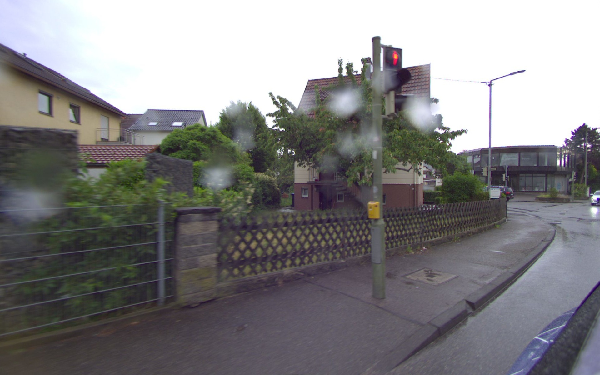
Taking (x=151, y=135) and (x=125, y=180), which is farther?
(x=151, y=135)

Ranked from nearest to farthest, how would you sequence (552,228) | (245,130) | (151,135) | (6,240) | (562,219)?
(6,240), (552,228), (562,219), (245,130), (151,135)

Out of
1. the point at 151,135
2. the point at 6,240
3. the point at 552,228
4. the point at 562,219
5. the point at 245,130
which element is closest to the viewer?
the point at 6,240

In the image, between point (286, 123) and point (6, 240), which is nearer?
point (6, 240)

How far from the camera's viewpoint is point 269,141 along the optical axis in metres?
14.9

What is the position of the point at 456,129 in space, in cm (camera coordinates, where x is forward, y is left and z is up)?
(1143, -590, 194)

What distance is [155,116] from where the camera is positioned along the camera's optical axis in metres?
37.4

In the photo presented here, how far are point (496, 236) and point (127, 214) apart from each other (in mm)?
9140

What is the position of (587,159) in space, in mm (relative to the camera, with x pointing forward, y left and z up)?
(56835, -53439, 4292)

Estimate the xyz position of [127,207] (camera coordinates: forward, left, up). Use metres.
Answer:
(3.25, 1.77, -0.23)

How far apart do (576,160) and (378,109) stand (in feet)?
226

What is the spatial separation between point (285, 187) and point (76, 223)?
43.7 m

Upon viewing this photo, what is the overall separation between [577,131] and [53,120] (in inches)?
3017

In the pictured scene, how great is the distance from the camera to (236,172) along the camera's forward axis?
12.8 metres

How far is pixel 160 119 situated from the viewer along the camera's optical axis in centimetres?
3650

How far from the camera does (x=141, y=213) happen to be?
3414 mm

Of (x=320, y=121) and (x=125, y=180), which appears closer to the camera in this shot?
(x=125, y=180)

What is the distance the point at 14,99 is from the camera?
632 inches

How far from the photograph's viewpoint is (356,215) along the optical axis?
1339 centimetres

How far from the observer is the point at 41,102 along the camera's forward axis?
19.1 m

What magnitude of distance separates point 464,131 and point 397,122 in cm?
245

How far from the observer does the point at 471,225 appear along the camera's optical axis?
8892mm

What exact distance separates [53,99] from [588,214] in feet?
106
